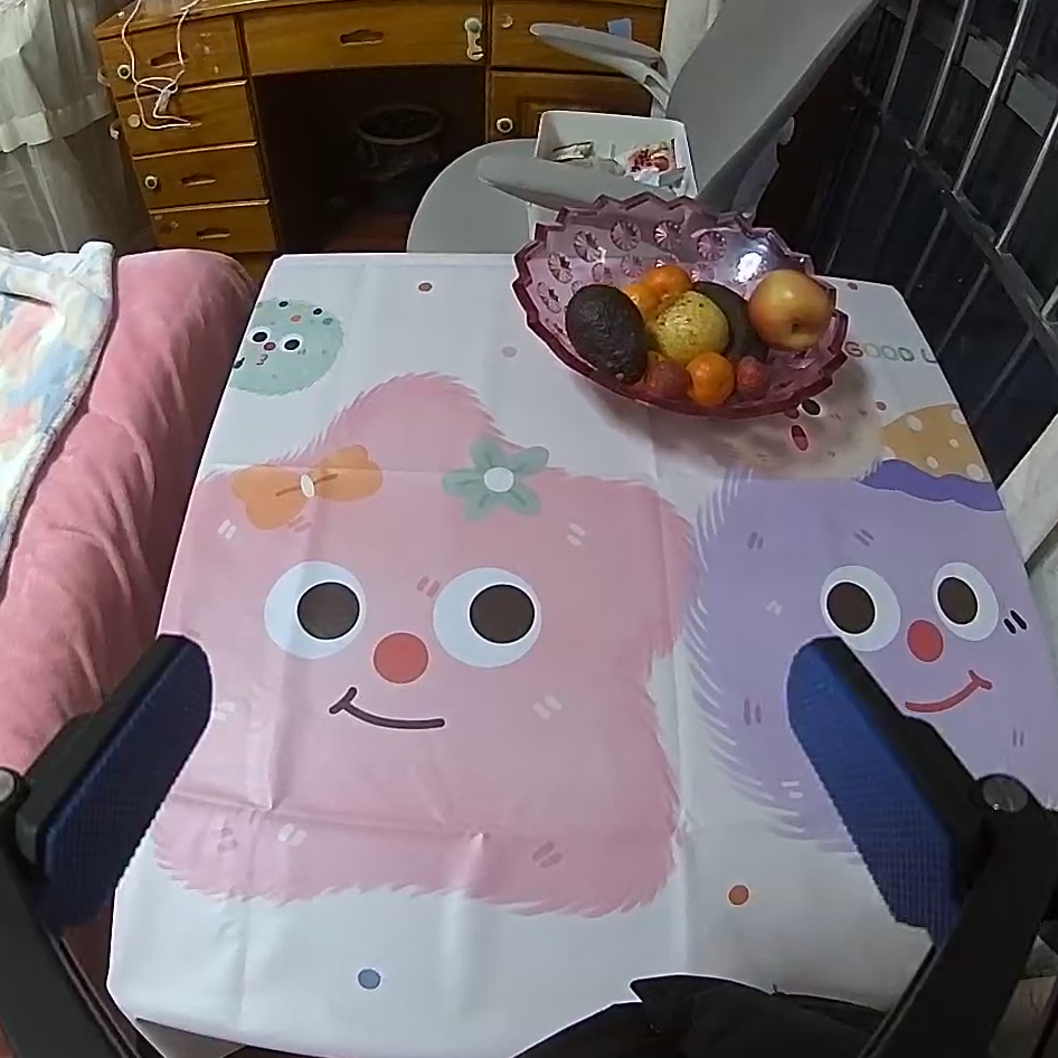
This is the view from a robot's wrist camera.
Suppose you list the objects from nearest to farthest relative to the camera. Is the grey chair at 731,60 listed earlier than the yellow fruit at 689,324?
no
Were this image turned on its side clockwise, would the apple at 792,309 be shown above or below the dark avocado at 604,330?
below
Suppose the grey chair at 731,60 were placed in the yellow fruit at 689,324's spot. Would it appear smaller in the camera image than it does now?
no
